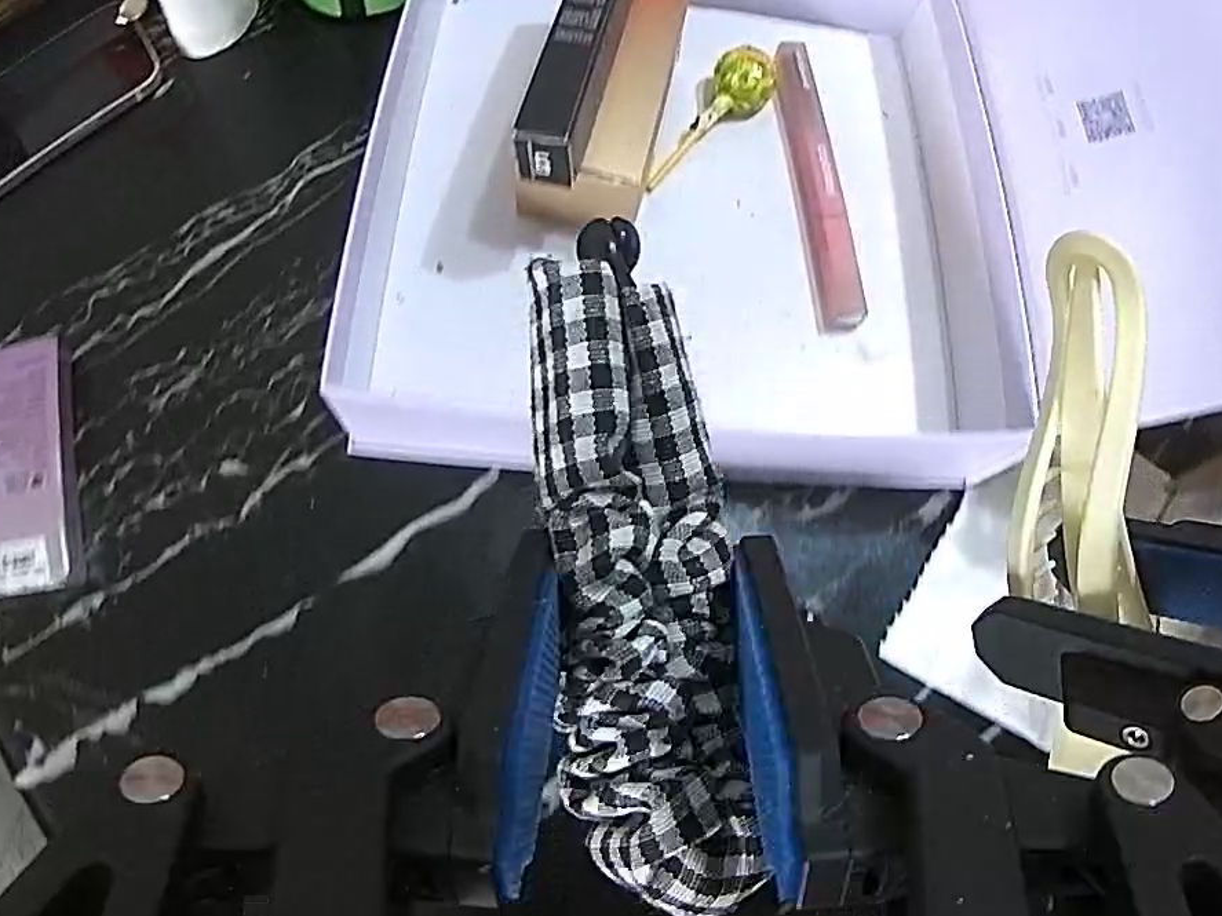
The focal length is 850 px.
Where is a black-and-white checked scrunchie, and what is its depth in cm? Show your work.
Location: (630, 508)
Endpoints: (558, 584), (731, 557)
Size in the image = sqrt((731 - 558)**2 + (584 - 557)**2) = 175 px
True size ~ 2.4 cm
Distance = focal length * true size / size in the image = 850 * 2.4 / 175 = 11.7 cm
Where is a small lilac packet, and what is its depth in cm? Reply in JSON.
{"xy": [17, 467], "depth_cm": 23.7}
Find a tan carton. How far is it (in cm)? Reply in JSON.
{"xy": [630, 123], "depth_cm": 28.8}
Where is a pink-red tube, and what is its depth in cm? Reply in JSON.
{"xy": [819, 185], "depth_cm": 32.0}
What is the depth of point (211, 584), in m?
0.248
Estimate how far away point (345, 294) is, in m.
0.238
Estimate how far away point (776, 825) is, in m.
0.074
